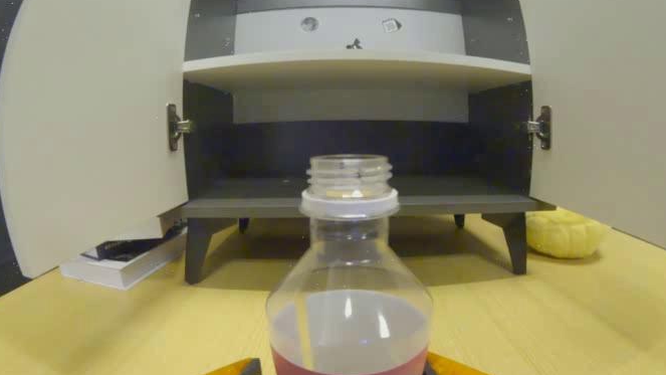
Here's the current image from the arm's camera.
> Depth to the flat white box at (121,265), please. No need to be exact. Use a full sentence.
In this image, the depth of the flat white box at (121,265) is roughly 15 inches.
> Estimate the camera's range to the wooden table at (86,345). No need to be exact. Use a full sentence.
The wooden table at (86,345) has a depth from the camera of 9 inches.
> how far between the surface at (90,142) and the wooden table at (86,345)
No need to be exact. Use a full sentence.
The vector from the surface at (90,142) to the wooden table at (86,345) has a length of 10 inches.
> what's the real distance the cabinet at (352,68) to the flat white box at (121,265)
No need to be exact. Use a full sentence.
The real-world distance between the cabinet at (352,68) and the flat white box at (121,265) is approximately 18 inches.
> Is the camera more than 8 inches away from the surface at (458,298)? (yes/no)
Yes
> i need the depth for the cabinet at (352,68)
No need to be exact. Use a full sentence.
In this image, the depth of the cabinet at (352,68) is roughly 16 inches.
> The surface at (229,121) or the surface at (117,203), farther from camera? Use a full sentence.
From the camera's viewpoint, the farther of the surface at (229,121) and the surface at (117,203) is the surface at (229,121).
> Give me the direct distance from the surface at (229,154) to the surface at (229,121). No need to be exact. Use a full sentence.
The distance separating the surface at (229,154) and the surface at (229,121) is roughly 3 inches.
